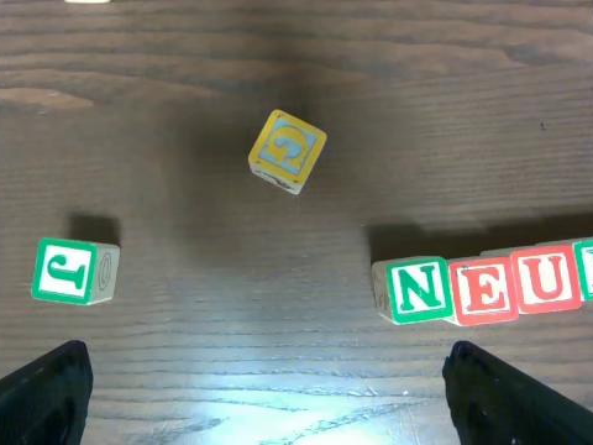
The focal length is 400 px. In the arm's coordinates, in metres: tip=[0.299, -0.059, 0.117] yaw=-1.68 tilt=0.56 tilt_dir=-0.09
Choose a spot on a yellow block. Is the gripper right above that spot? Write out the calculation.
Yellow block: at (287, 151)
Where the gripper would land: (265, 309)
Offset right in the picture ≈ 0.010 m
Offset up in the picture ≈ 0.079 m
Picture right, in the arm's axes = (cos(yaw), sin(yaw)) = (cos(-1.68), sin(-1.68)) = (-0.109, -0.994)
Picture up, in the arm's axes = (-sin(yaw), cos(yaw)) = (0.994, -0.109)
Move = offset right · picture right + offset up · picture up = 0.010 · (-0.109, -0.994) + 0.079 · (0.994, -0.109) = (0.077, -0.019) m
Goal = tip + move = (0.299, -0.059) + (0.077, -0.019) = (0.376, -0.078) m
Distance to move = √(0.077² + (-0.019)²) = 0.079 m
Lined up (within 0.02 m)? 0.079 ≥ 0.02, so no
